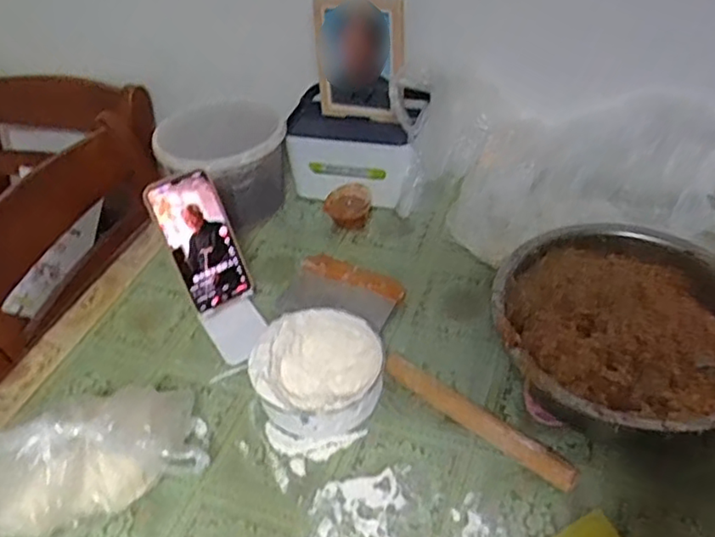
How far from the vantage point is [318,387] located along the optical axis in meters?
0.693

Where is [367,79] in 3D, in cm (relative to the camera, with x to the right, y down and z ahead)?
(1.3, -25.5, 86.1)

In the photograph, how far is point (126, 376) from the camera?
0.752 m

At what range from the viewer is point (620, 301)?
2.200 ft

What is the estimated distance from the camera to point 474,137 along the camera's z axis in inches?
35.69

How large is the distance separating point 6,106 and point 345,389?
92.5 centimetres

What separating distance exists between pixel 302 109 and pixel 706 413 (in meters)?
0.646

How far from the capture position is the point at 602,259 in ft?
2.310

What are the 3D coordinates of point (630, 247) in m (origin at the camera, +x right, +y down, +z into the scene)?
(0.303, -0.023, 0.709)

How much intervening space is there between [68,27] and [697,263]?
3.339 ft

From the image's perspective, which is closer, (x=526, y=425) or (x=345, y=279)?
(x=526, y=425)

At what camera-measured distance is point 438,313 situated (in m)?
0.780

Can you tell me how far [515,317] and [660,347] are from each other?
0.146 metres

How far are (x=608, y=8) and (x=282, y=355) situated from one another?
1.568 feet

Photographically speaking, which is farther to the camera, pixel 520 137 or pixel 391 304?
pixel 520 137

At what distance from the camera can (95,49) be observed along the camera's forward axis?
3.568ft

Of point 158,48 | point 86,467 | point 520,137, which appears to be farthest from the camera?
point 158,48

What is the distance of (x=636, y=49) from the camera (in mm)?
722

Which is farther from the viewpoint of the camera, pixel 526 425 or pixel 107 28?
pixel 107 28

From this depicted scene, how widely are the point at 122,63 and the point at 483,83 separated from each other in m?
0.624

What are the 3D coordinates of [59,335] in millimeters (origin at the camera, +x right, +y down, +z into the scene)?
(-383, 86, 822)

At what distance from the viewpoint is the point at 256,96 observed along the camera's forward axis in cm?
106.3

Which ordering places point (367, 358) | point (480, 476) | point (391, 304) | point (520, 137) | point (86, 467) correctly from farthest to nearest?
point (520, 137)
point (391, 304)
point (367, 358)
point (480, 476)
point (86, 467)
